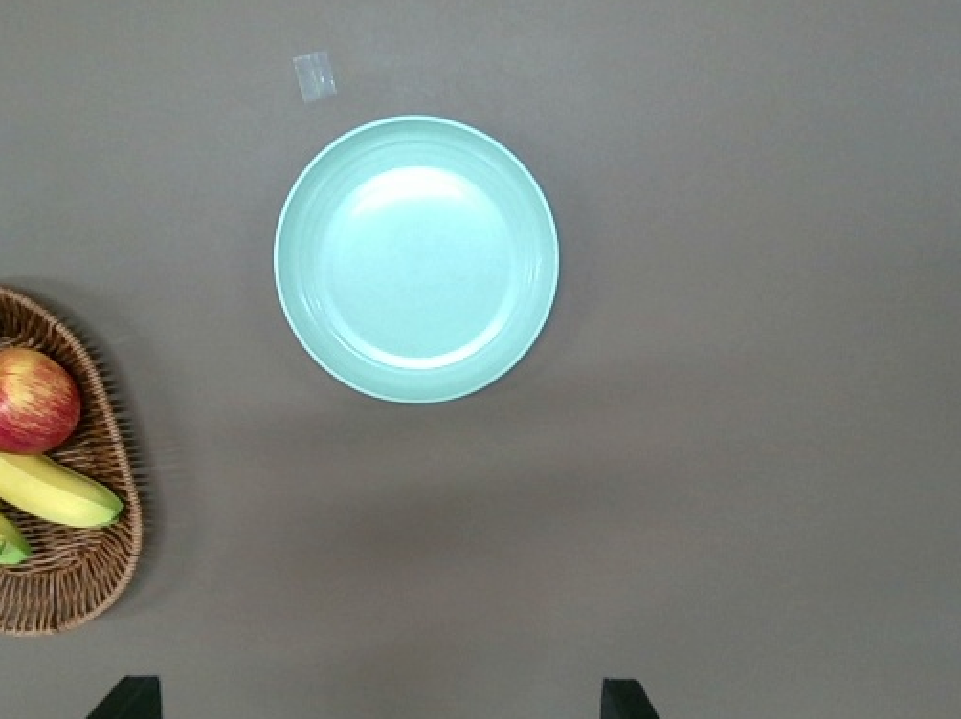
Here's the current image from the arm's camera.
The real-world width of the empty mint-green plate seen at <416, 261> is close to 8in.
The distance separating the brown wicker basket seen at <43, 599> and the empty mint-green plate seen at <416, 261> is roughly 16in.
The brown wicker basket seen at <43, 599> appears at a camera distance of 23in.
